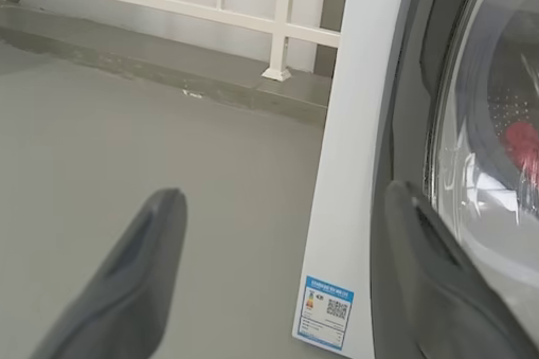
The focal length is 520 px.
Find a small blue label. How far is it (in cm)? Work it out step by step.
Position in the image: (324, 312)
Edge pixels: (299, 309), (349, 319)
Size in pixels = √((349 − 299)² + (319 − 309)²) = 51 px
Real size ≈ 6.4 cm
Distance from the camera = focal length × real size / size in pixels = 520 × 6.4 / 51 = 65.3 cm
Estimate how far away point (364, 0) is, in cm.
49.7
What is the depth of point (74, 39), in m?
1.401
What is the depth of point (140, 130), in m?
1.162
